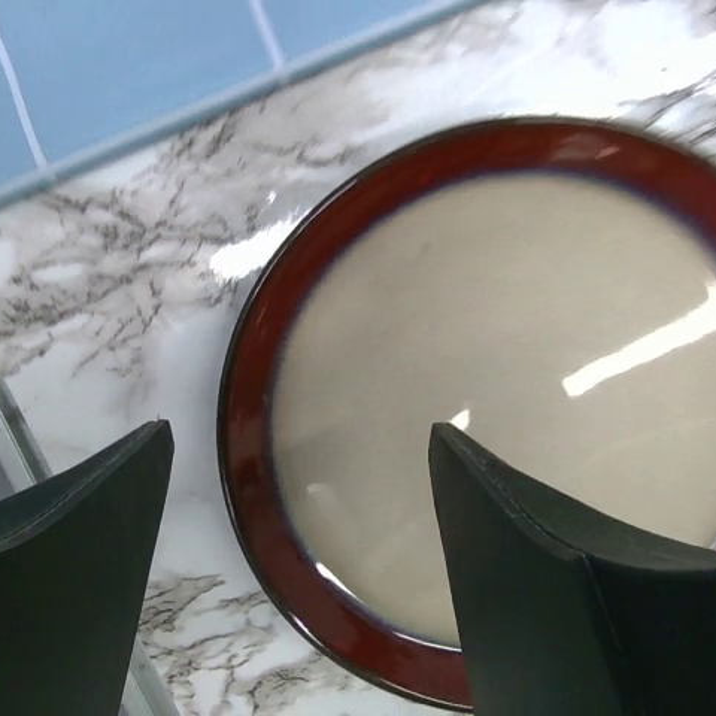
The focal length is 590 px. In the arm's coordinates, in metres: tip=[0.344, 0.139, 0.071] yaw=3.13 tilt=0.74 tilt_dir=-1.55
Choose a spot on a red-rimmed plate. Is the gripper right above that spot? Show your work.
Red-rimmed plate: at (312, 364)
Spot straight below the gripper: (311, 398)
Offset right in the image ≈ 0.001 m
Offset up in the image ≈ 0.012 m
Image right, in the arm's axes = (cos(yaw), sin(yaw)) = (cos(3.13), sin(3.13)) = (-1.000, 0.012)
Image up, in the arm's axes = (-sin(yaw), cos(yaw)) = (-0.012, -1.000)
Move = offset right × image right + offset up × image up = 0.001 × (-1.000, 0.012) + 0.012 × (-0.012, -1.000) = (-0.001, -0.012) m
New position = tip + move = (0.344, 0.139) + (-0.001, -0.012) = (0.343, 0.127) m
Length of the move = √((-0.001)² + (-0.012)²) = 0.012 m
Lined up (within 0.02 m)? 0.012 < 0.02, so yes
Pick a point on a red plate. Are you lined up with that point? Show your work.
Red plate: at (425, 671)
Spot straight below the gripper: (311, 398)
Offset right in the image ≈ 0.041 m
Offset up in the image ≈ -0.105 m
Image right, in the arm's axes = (cos(yaw), sin(yaw)) = (cos(3.13), sin(3.13)) = (-1.000, 0.012)
Image up, in the arm's axes = (-sin(yaw), cos(yaw)) = (-0.012, -1.000)
Move = offset right × image right + offset up × image up = 0.041 × (-1.000, 0.012) + (-0.105) × (-0.012, -1.000) = (-0.040, 0.105) m
New position = tip + move = (0.344, 0.139) + (-0.040, 0.105) = (0.304, 0.244) m
Length of the move = √((-0.040)² + 0.105²) = 0.112 m
Lined up (within 0.02 m)? 0.112 ≥ 0.02, so no
